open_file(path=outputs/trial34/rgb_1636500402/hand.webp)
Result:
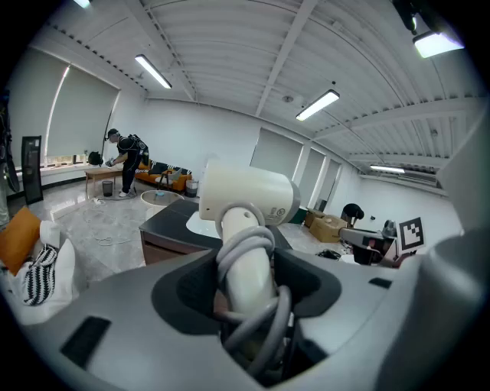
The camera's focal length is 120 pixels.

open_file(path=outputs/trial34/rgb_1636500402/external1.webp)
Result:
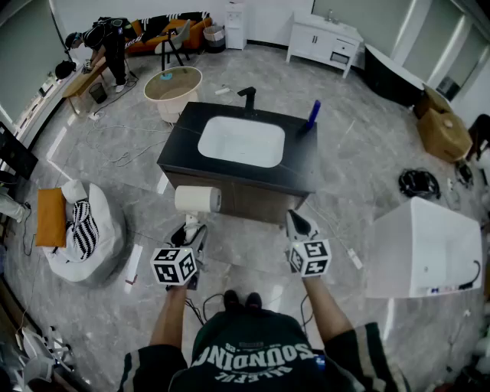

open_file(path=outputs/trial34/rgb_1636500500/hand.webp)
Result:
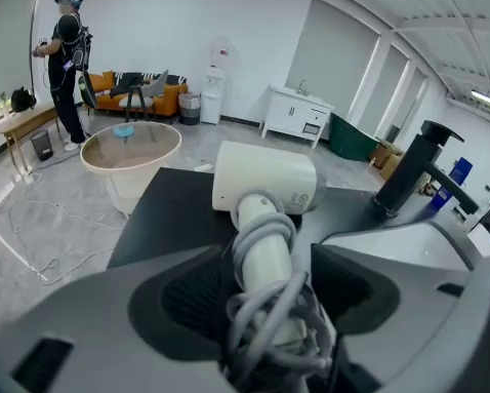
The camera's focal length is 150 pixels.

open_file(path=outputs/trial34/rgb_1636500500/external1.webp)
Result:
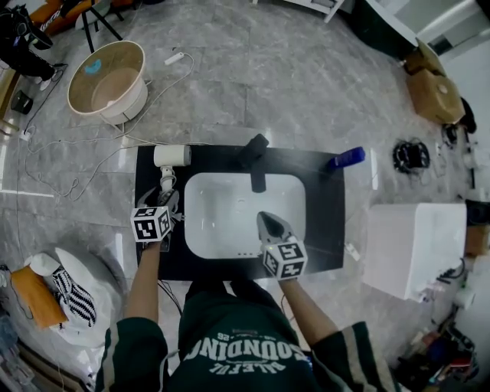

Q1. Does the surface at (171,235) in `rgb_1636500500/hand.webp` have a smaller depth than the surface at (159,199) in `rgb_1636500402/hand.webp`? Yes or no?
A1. Yes.

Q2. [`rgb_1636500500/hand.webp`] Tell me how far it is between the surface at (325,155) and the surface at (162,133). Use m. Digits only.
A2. 2.31

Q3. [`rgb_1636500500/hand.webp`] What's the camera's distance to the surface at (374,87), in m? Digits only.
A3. 1.93

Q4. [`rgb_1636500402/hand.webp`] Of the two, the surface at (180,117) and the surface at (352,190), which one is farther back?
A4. surface at (352,190)

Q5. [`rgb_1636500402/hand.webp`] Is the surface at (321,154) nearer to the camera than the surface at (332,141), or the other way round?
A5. surface at (332,141)

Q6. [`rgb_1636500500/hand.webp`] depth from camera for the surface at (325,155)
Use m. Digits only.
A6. 2.27

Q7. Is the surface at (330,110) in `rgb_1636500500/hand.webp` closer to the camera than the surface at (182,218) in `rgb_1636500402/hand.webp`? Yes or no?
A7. No.

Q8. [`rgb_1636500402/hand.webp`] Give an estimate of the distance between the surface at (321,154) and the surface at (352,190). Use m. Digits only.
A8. 2.31

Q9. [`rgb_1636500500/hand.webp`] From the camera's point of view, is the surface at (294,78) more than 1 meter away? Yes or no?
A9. Yes.

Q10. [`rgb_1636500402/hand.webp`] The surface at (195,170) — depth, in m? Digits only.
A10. 3.18

